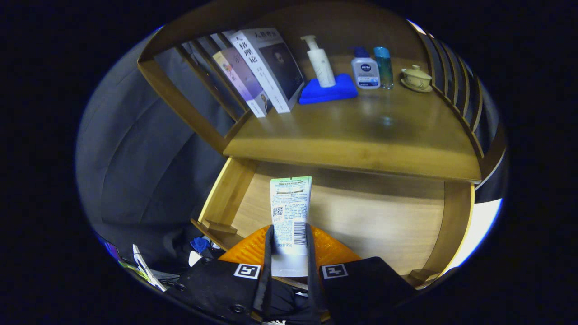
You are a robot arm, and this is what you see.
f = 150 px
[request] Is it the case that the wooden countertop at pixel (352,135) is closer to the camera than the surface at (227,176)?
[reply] yes
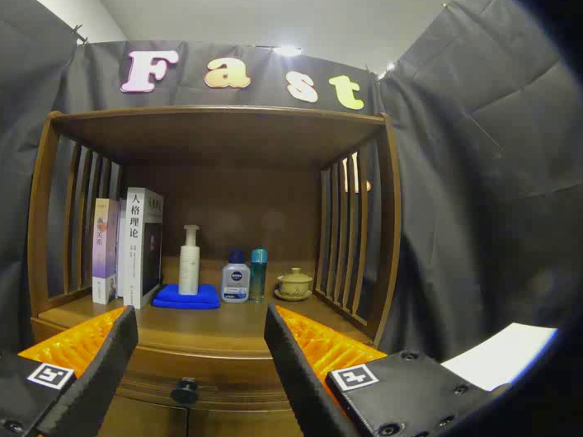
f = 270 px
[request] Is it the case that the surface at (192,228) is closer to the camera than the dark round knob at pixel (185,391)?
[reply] no
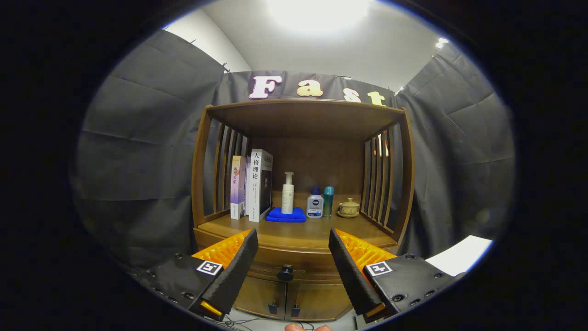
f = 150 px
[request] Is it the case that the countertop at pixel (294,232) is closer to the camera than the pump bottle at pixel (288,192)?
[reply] yes
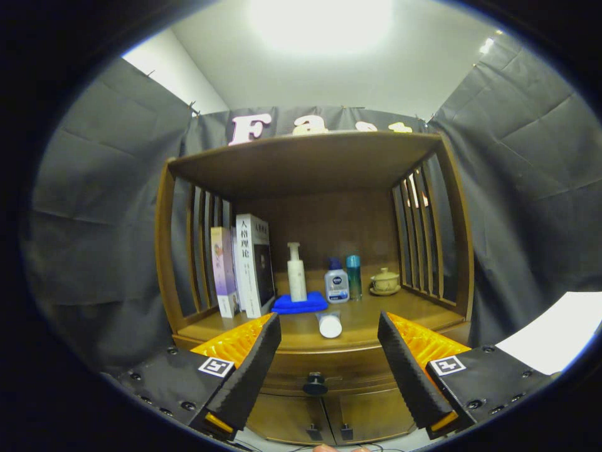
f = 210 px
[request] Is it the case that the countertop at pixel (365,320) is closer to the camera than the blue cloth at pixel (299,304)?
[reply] yes
